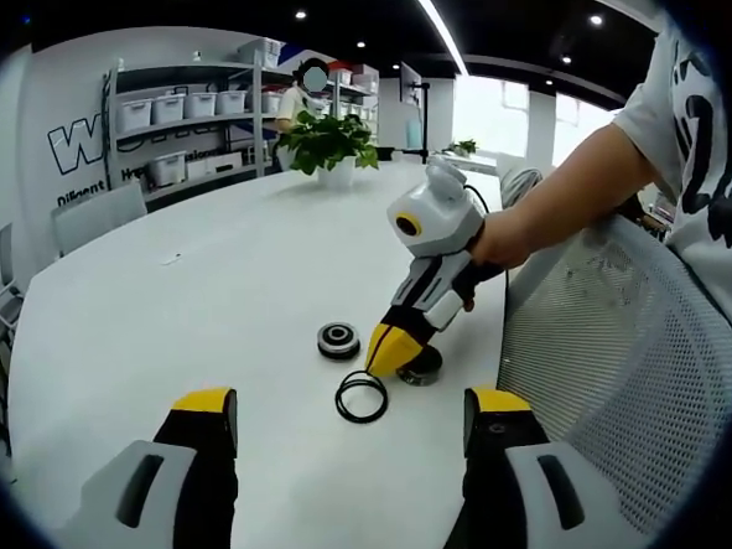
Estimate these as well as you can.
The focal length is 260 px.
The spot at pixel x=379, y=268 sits four hundred twenty-one millimetres from the camera.
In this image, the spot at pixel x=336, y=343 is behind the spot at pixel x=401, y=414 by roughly forty-eight millimetres.
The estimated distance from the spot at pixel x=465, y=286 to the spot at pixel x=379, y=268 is two hundred eighteen millimetres.
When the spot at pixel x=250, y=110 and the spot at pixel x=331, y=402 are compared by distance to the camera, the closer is the spot at pixel x=331, y=402.
